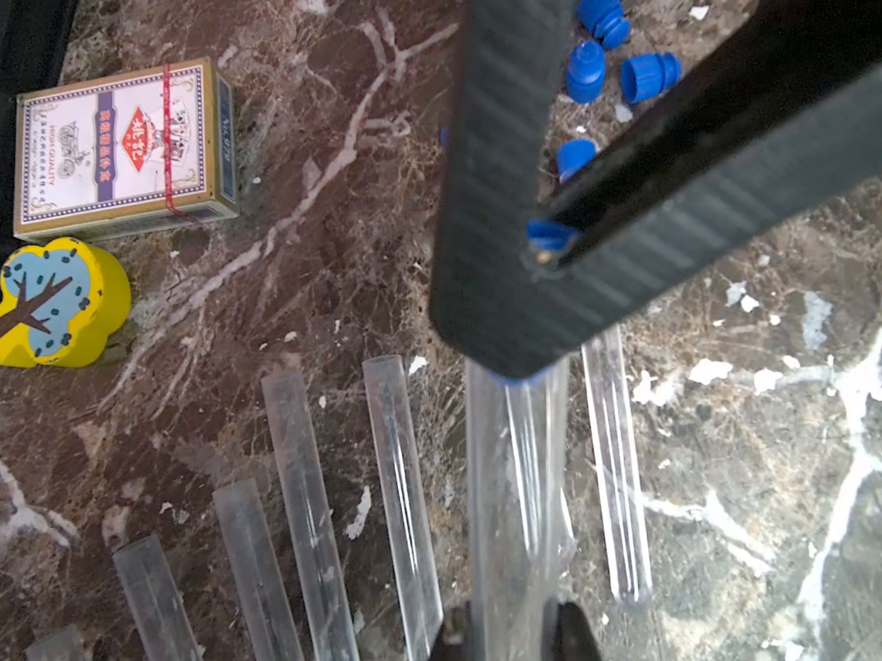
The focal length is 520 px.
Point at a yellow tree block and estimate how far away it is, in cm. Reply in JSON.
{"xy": [55, 318], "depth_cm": 21.0}
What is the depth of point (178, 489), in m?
0.210
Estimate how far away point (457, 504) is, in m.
0.199
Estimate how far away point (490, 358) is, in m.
0.065
